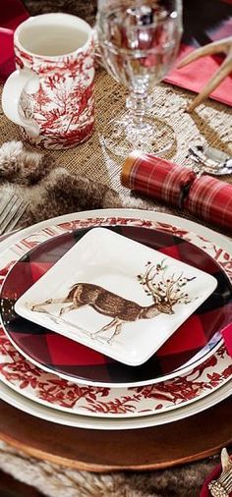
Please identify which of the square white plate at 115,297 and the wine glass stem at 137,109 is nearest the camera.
the square white plate
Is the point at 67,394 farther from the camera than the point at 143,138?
no
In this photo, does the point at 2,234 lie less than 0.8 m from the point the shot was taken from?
no
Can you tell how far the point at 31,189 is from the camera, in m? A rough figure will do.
1.6 m
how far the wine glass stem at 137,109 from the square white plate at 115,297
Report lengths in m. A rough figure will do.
0.4 m
